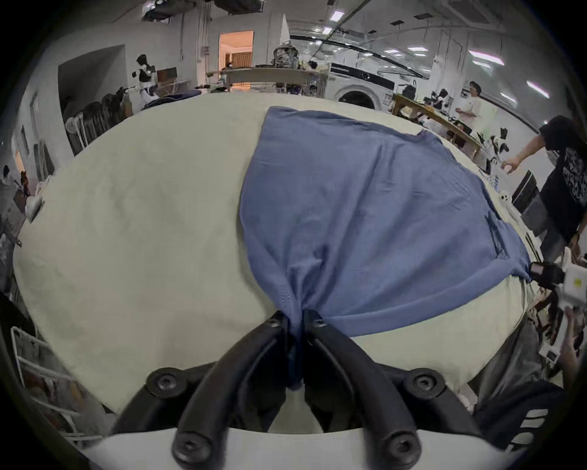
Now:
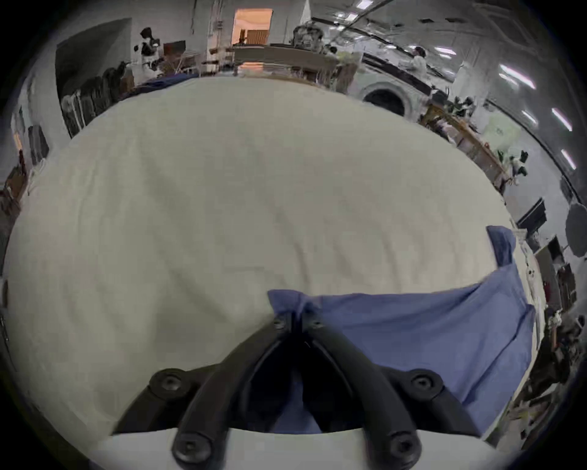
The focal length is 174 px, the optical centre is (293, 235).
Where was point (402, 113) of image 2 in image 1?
[374, 109]
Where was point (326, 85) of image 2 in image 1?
[308, 96]
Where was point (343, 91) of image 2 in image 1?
[323, 97]
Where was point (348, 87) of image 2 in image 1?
[324, 94]
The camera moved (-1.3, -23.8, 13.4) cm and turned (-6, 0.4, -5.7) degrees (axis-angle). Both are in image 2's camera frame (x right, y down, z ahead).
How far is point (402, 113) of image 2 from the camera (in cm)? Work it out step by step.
In image 1: (374, 109)
Lens distortion: too large to triangulate
Depth ≈ 93.6 cm
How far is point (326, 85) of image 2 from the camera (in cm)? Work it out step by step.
In image 1: (308, 96)
Lens distortion: too large to triangulate
Depth ≈ 107.6 cm
